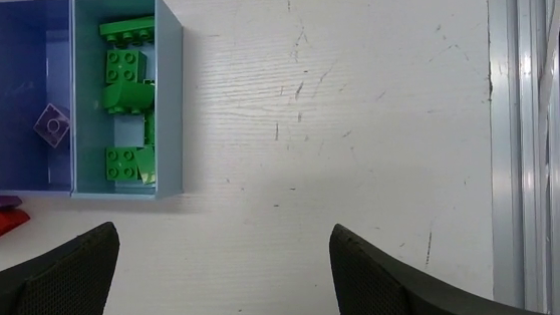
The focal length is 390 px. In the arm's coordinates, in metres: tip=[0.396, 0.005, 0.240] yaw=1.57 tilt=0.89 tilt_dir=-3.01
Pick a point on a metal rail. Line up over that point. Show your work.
Metal rail: at (520, 123)
Where the gripper would land: (271, 204)
Offset right in the image ~ 0.224 m
Offset up in the image ~ 0.075 m
Image right, in the arm's axes = (cos(yaw), sin(yaw)) = (cos(1.57), sin(1.57)) = (0.001, 1.000)
Image up, in the arm's axes = (-sin(yaw), cos(yaw)) = (-1.000, 0.001)
Move = offset right * image right + offset up * image up = 0.224 * (0.001, 1.000) + 0.075 * (-1.000, 0.001) = (-0.075, 0.224) m
Goal = tip + move = (0.396, 0.005) + (-0.075, 0.224) = (0.321, 0.229) m
Distance to move = sqrt((-0.075)**2 + 0.224**2) = 0.236 m
Lined up before the move (within 0.02 m)? 0.236 >= 0.02, so no
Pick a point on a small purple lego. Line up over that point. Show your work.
Small purple lego: at (51, 123)
Where the gripper would land: (271, 204)
Offset right in the image ~ -0.216 m
Offset up in the image ~ 0.077 m
Image right, in the arm's axes = (cos(yaw), sin(yaw)) = (cos(1.57), sin(1.57)) = (0.001, 1.000)
Image up, in the arm's axes = (-sin(yaw), cos(yaw)) = (-1.000, 0.001)
Move = offset right * image right + offset up * image up = -0.216 * (0.001, 1.000) + 0.077 * (-1.000, 0.001) = (-0.077, -0.216) m
Goal = tip + move = (0.396, 0.005) + (-0.077, -0.216) = (0.319, -0.211) m
Distance to move = sqrt((-0.077)**2 + (-0.216)**2) = 0.229 m
Lined up before the move (within 0.02 m)? 0.229 >= 0.02, so no
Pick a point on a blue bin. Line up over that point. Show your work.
Blue bin: at (18, 53)
Where the gripper would land: (271, 204)
Offset right in the image ~ -0.232 m
Offset up in the image ~ 0.139 m
Image right, in the arm's axes = (cos(yaw), sin(yaw)) = (cos(1.57), sin(1.57)) = (0.001, 1.000)
Image up, in the arm's axes = (-sin(yaw), cos(yaw)) = (-1.000, 0.001)
Move = offset right * image right + offset up * image up = -0.232 * (0.001, 1.000) + 0.139 * (-1.000, 0.001) = (-0.139, -0.232) m
Goal = tip + move = (0.396, 0.005) + (-0.139, -0.232) = (0.257, -0.227) m
Distance to move = sqrt((-0.139)**2 + (-0.232)**2) = 0.270 m
Lined up before the move (within 0.02 m)? 0.270 >= 0.02, so no
